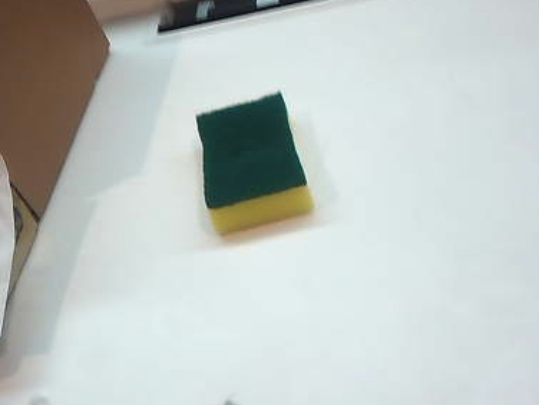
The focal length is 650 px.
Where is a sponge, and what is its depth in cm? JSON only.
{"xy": [255, 184], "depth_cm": 43.8}
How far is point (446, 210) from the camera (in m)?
0.410
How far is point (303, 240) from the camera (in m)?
0.428
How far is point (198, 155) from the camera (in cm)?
52.0
